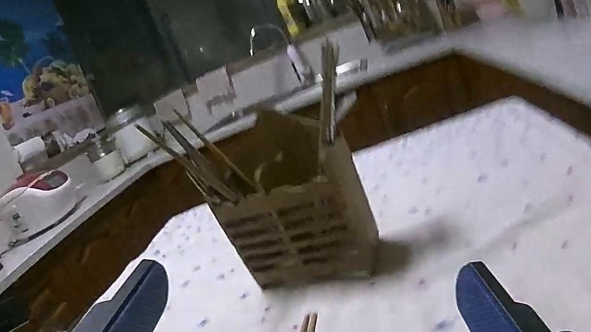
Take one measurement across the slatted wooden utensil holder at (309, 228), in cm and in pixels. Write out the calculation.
True size ≈ 18.9 cm
Edge pixels: (257, 115), (316, 279)
Size in the image = √((316 - 257)² + (279 - 115)²) = 174 px
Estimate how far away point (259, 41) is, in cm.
202.7
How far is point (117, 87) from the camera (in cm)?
230.8
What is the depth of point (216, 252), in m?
0.560
